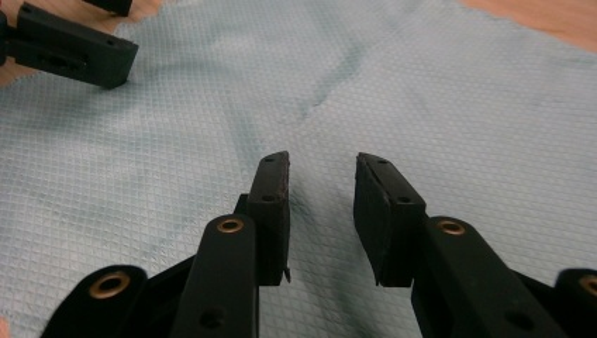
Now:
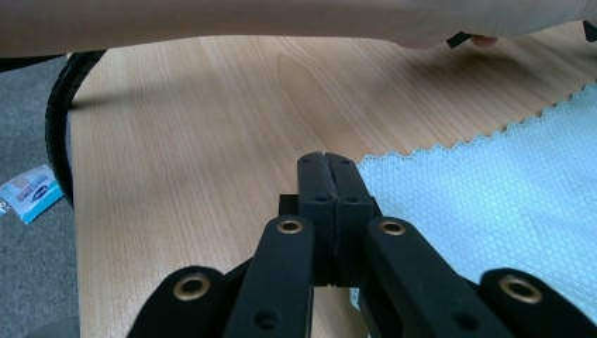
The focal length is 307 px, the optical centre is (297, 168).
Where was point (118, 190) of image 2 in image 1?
out of view
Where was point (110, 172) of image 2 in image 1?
out of view
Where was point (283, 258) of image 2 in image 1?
on the gripper
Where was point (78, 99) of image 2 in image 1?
out of view
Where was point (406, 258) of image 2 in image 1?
on the gripper
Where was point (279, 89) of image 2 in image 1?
out of view
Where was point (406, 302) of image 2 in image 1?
on the gripper
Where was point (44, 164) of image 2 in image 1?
out of view
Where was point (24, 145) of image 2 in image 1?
out of view
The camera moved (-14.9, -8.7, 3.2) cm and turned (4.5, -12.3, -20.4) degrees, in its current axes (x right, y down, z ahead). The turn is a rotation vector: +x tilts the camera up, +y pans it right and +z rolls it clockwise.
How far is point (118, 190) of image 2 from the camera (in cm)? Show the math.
Match in image 1: out of view, so can't triangulate
Depth: about 15.5 cm
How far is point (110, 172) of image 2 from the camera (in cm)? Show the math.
Match in image 1: out of view, so can't triangulate
Depth: about 16.2 cm
